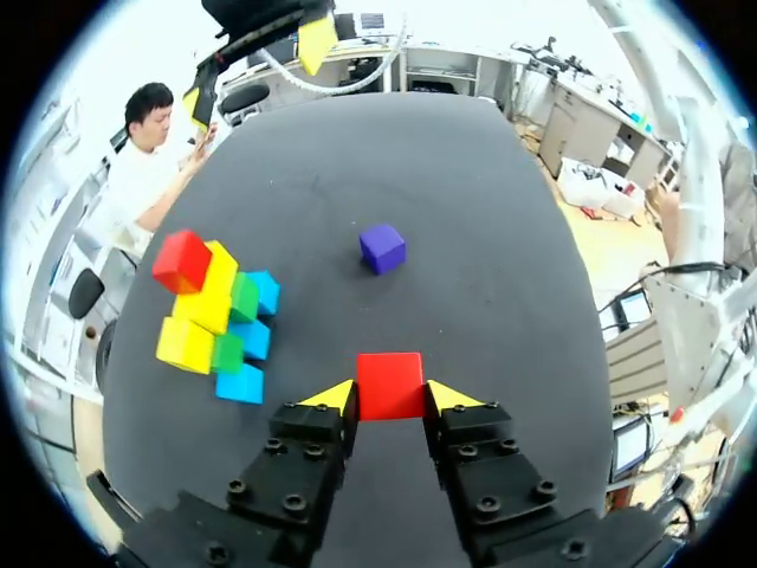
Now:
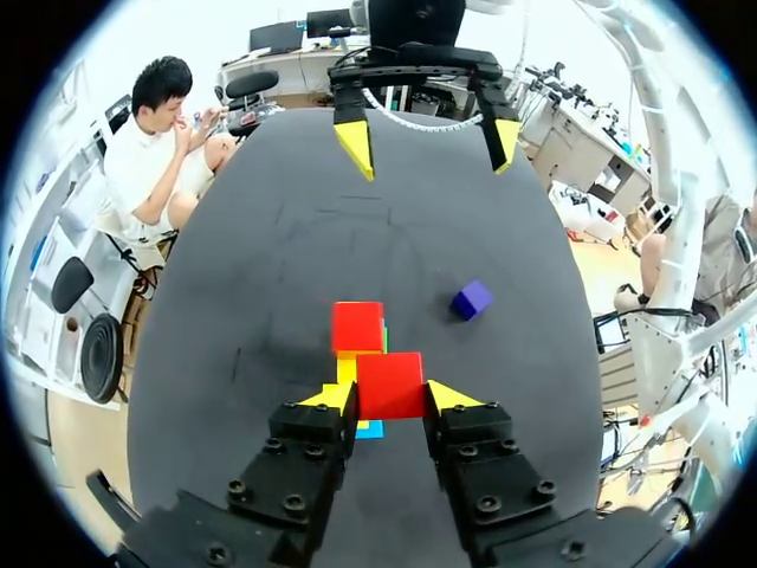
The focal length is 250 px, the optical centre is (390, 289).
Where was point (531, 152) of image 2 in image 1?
[539, 134]
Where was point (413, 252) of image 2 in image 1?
[331, 209]
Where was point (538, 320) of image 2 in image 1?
[494, 272]
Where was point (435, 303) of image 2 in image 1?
[343, 257]
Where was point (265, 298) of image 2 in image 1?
hidden
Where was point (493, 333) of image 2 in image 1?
[418, 288]
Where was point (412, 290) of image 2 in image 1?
[320, 246]
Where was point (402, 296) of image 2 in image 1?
[308, 253]
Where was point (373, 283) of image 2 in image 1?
[283, 243]
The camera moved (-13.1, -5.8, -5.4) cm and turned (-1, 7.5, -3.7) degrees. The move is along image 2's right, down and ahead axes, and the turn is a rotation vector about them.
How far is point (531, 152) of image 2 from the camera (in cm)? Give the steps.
Match in image 1: (539, 134)
Lens distortion: too large to triangulate
Depth by eye ≈ 205.3 cm
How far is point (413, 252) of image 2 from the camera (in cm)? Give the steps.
Match in image 1: (331, 209)
Lens distortion: small
With the camera's turn undone = (331, 209) rotated by (1, -7.5, 3.7) degrees = (300, 196)
Disparity in x = 300 - 413 = -113 px
Pixels from centre = 300 - 390 = -90 px
Depth = (focal length · move right - pixels from centre · move ahead) / disparity = (250 · (-13.1) - (-90) · (-5.4)) / (-113) = (-3275 - 486) / (-113) = -3761 / (-113) = 33.3 cm
